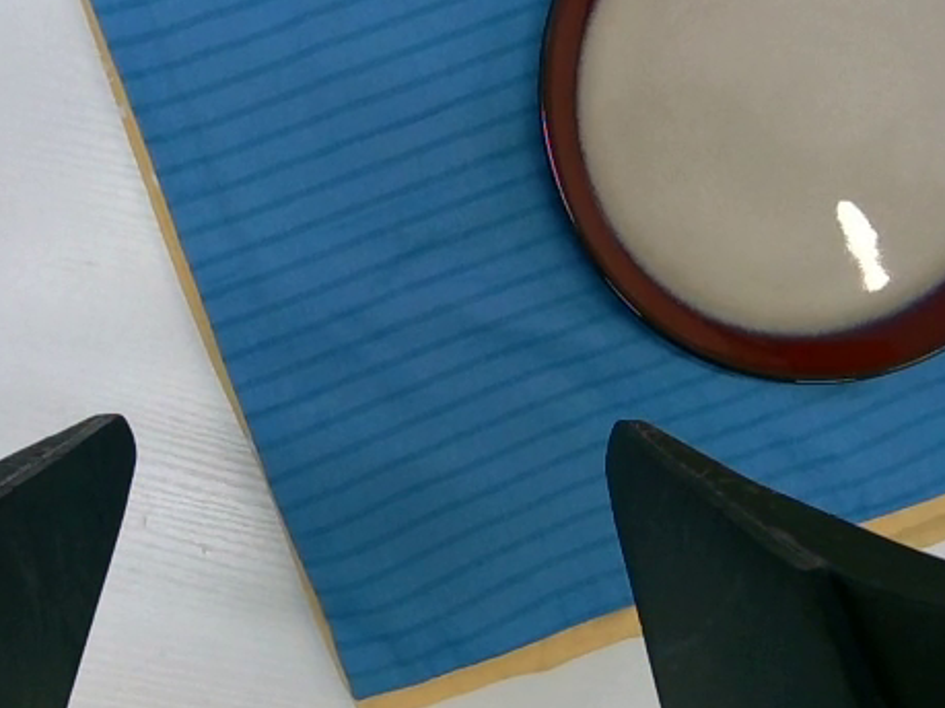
If you counted objects on each side of the photo's vertical midline, which side's count, right or left, would include the placemat at (318, 5)? left
Pulling the plate at (803, 60) to centre it in the picture: is the trailing edge its left or right side? right
